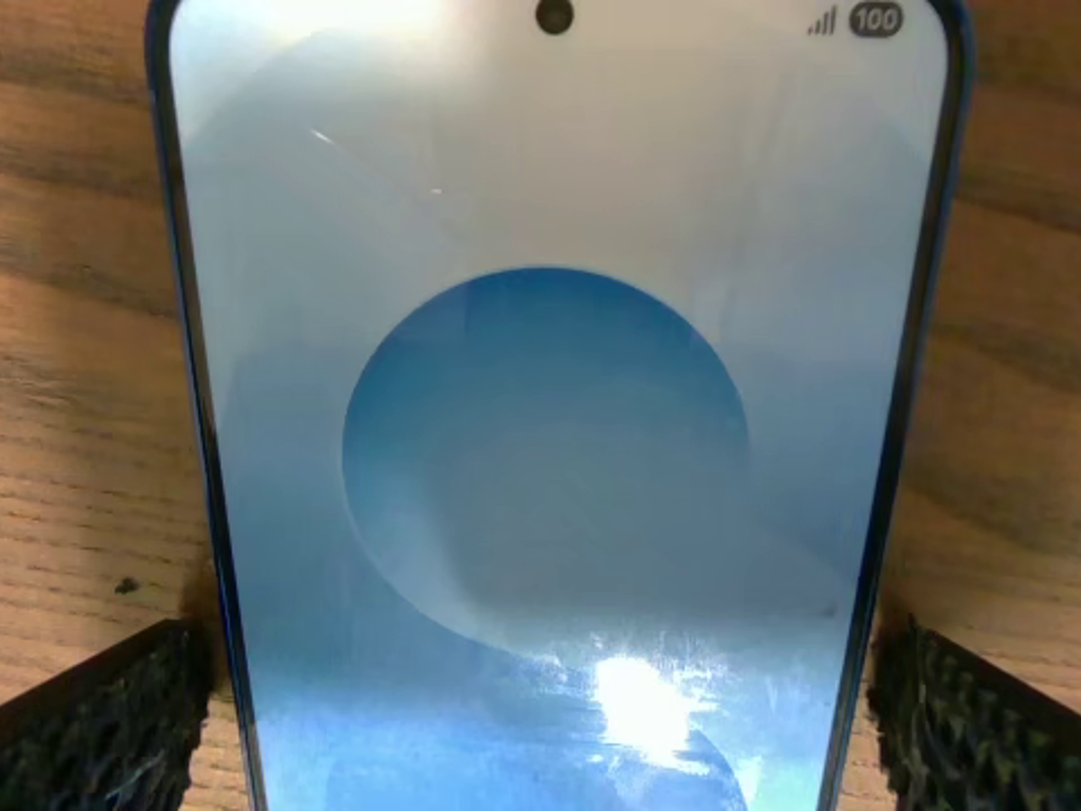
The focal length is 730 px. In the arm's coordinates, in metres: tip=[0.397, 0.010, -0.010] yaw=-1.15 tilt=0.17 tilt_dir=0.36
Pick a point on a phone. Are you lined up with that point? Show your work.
Phone: at (557, 217)
Spot straight below the gripper: (542, 664)
Offset right in the image ~ 0.001 m
Offset up in the image ~ 0.056 m
Image right, in the arm's axes = (cos(yaw), sin(yaw)) = (cos(-1.15), sin(-1.15)) = (0.408, -0.913)
Image up, in the arm's axes = (-sin(yaw), cos(yaw)) = (0.913, 0.408)
Move = offset right * image right + offset up * image up = 0.001 * (0.408, -0.913) + 0.056 * (0.913, 0.408) = (0.052, 0.022) m
New position = tip + move = (0.397, 0.010) + (0.052, 0.022) = (0.449, 0.032) m
Distance to move = sqrt(0.052**2 + 0.022**2) = 0.056 m
Lined up (within 0.02 m)? 0.056 >= 0.02, so no
